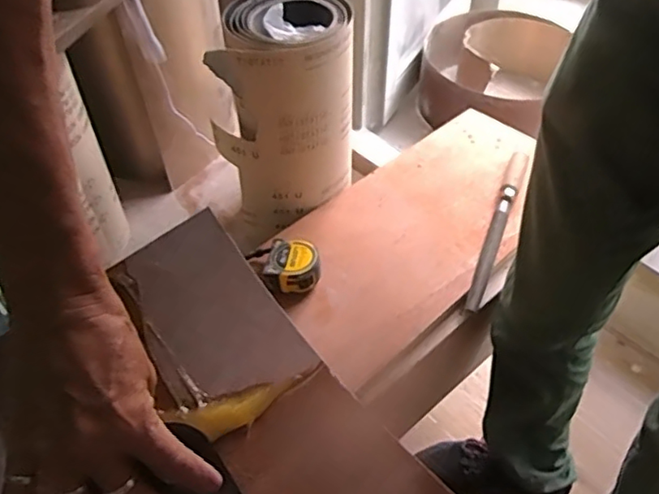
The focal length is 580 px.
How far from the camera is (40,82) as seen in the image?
0.287m

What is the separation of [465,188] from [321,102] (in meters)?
0.276

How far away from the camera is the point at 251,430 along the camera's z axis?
422 millimetres

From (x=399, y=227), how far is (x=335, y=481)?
0.459m

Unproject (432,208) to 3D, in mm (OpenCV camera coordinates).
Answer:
(150, -56, 835)

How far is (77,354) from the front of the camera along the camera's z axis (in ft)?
1.000

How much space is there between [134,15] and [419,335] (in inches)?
21.47

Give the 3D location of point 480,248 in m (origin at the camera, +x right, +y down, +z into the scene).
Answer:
(0.199, 0.002, 0.760)

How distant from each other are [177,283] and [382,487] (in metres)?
0.213

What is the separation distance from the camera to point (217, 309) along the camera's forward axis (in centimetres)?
45.5

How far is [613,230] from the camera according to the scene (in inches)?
21.66

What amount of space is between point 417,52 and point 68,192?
1.614 meters

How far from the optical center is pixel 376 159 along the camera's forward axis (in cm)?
176.6

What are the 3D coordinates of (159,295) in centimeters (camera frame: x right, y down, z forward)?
(-13.0, 3.7, 44.1)

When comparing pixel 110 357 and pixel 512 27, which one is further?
pixel 512 27

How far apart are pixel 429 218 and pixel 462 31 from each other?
1250 mm

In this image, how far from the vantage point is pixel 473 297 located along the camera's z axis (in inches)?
28.28

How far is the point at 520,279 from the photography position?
617mm

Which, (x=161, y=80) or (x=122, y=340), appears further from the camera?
(x=161, y=80)

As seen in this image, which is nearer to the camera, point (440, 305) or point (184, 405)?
point (184, 405)

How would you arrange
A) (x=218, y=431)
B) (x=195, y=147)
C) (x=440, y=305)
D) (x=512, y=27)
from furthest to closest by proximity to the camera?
(x=512, y=27) > (x=195, y=147) > (x=440, y=305) > (x=218, y=431)

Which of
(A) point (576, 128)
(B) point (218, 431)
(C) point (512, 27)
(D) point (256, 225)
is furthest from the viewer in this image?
(C) point (512, 27)

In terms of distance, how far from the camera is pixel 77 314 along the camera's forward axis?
312mm
